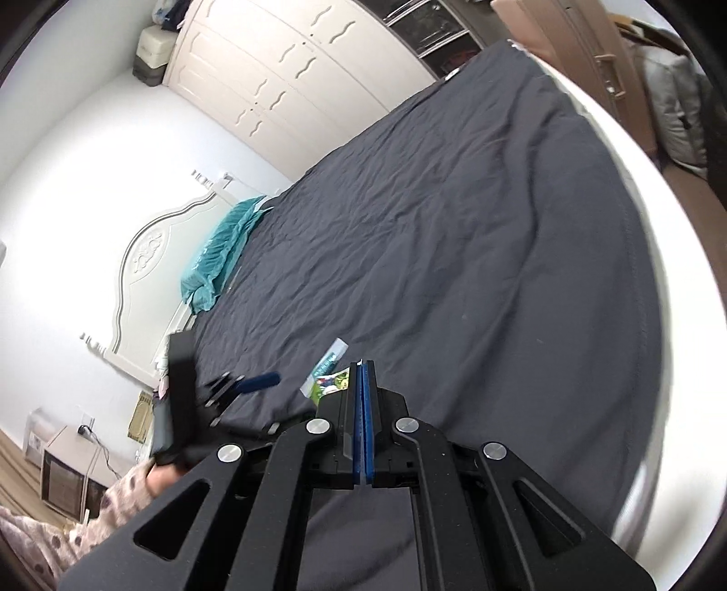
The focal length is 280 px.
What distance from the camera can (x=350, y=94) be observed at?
4.841ft

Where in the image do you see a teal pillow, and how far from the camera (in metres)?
[223, 248], 1.454 metres

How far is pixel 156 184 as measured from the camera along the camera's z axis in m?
1.496

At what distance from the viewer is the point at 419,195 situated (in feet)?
1.269

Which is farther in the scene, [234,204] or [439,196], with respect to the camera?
[234,204]

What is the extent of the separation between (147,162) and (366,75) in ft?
5.441

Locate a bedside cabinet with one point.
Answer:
(64, 468)

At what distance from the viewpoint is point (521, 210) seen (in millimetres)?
216

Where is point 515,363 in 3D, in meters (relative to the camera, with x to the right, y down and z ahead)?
(0.097, 0.036, 0.150)

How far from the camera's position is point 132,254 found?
1368 millimetres

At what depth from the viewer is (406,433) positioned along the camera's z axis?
75 mm

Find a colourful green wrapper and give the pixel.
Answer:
(334, 381)

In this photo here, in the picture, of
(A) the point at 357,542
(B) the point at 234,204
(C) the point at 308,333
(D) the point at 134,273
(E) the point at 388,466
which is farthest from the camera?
(B) the point at 234,204

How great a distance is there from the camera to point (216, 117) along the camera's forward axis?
182.2cm

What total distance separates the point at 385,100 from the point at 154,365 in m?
2.242

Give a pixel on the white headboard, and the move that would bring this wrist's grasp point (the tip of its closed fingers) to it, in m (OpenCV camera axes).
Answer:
(146, 273), offset (-1.361, -0.237, 1.294)

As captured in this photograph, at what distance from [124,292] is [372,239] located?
173.9cm

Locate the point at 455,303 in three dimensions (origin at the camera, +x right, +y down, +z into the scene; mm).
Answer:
(85, -1, 233)

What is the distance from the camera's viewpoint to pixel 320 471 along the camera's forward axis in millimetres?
65

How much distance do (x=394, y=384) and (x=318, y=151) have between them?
2199 mm

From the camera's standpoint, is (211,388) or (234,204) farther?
(234,204)
